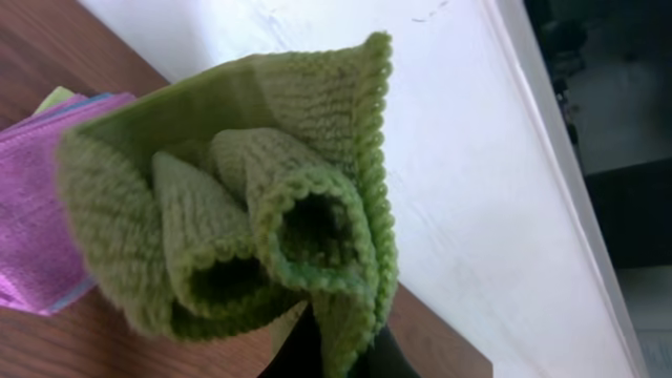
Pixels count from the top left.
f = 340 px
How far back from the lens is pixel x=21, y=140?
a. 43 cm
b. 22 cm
b
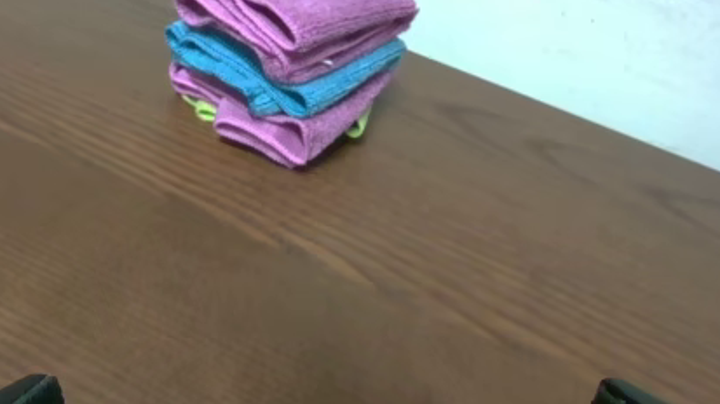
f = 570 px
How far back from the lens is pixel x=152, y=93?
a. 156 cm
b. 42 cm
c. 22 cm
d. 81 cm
b
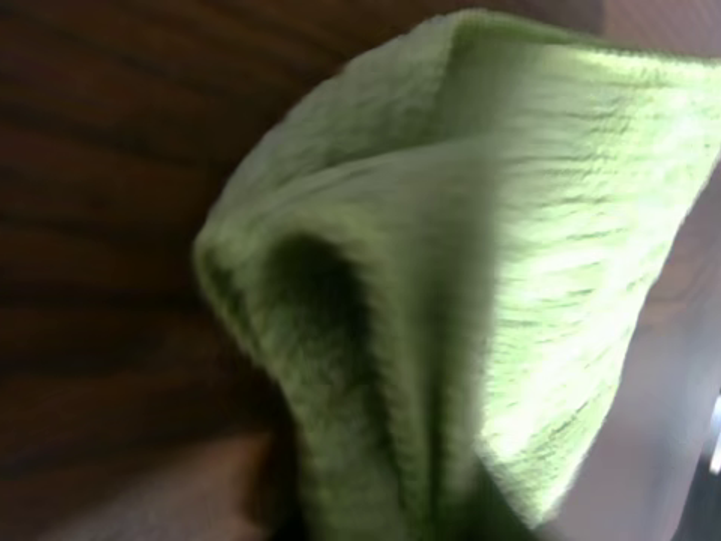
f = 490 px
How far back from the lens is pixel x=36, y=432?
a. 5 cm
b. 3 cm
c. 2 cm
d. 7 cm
d
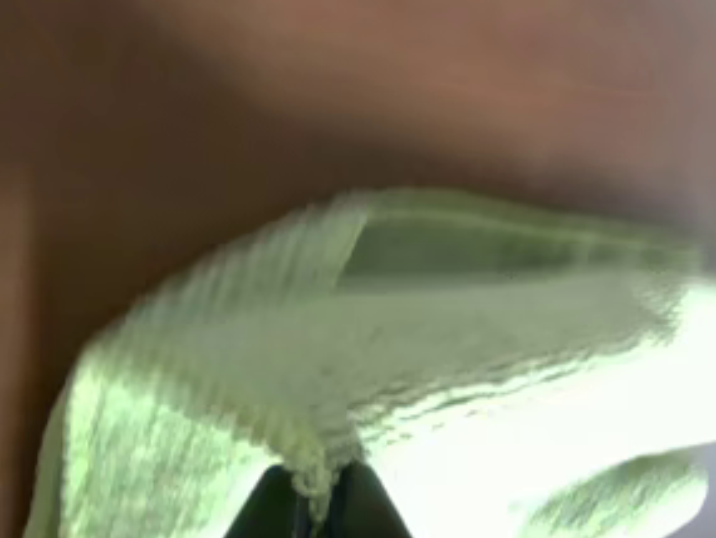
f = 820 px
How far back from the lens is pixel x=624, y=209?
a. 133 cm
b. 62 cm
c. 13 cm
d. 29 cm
d
